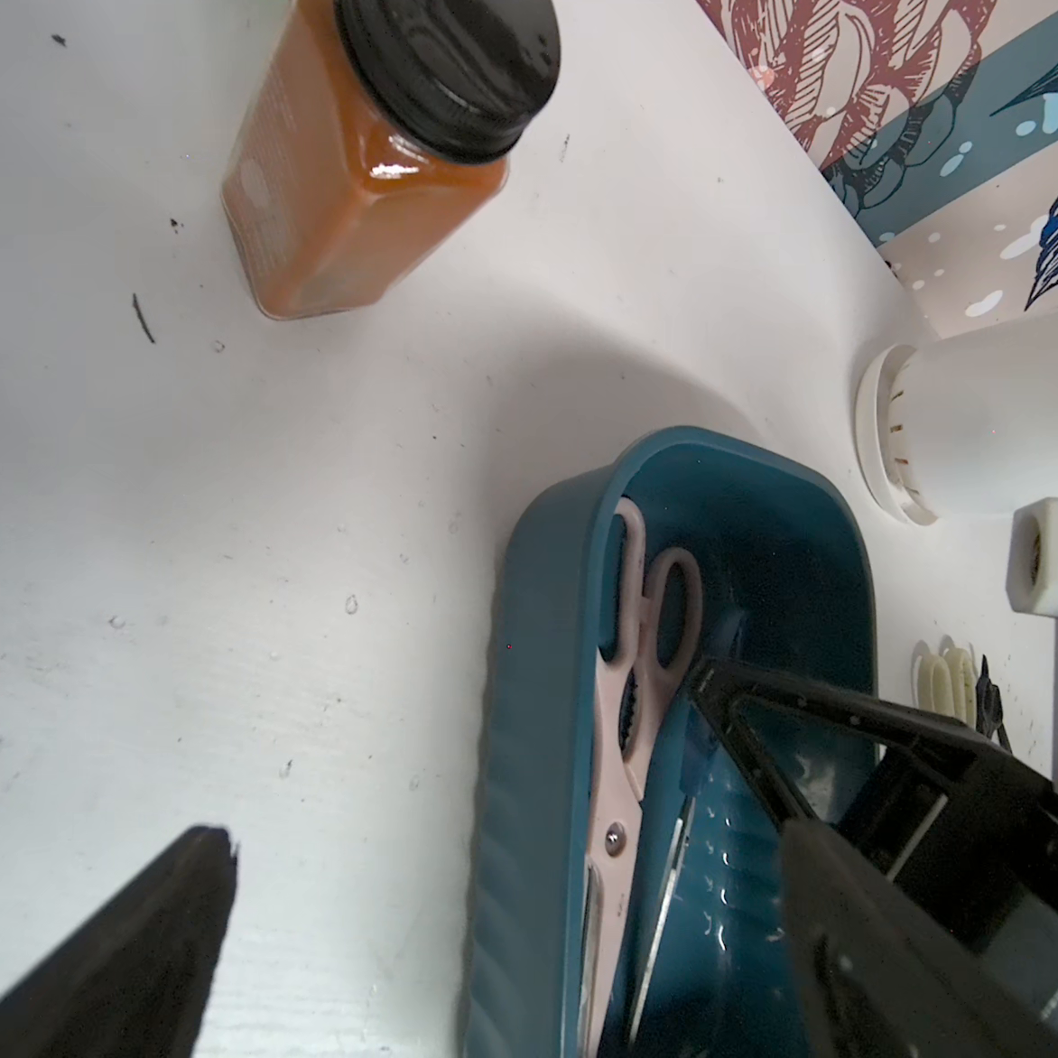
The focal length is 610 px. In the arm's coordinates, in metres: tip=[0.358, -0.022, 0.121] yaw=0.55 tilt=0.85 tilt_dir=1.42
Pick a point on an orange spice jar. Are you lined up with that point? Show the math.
Orange spice jar: at (413, 67)
Spot straight below the gripper: (293, 729)
Gap right in the picture: about -0.019 m, after correcting for the viewing angle (in raw pixels, the point is right of the landing spot)
Gap up in the picture: about 0.121 m
Picture right, in the arm's axes = (cos(yaw), sin(yaw)) = (cos(0.55), sin(0.55)) = (0.853, 0.523)
Picture up, in the arm's axes = (-sin(yaw), cos(yaw)) = (-0.523, 0.853)
Move = gap right * picture right + gap up * picture up = -0.019 * (0.853, 0.523) + 0.121 * (-0.523, 0.853) = (-0.079, 0.093) m
Goal = tip + move = (0.358, -0.022) + (-0.079, 0.093) = (0.279, 0.071) m
Length of the move = sqrt((-0.079)^2 + 0.093^2) = 0.122 m
Lined up (within 0.02 m)? 0.122 >= 0.02, so no
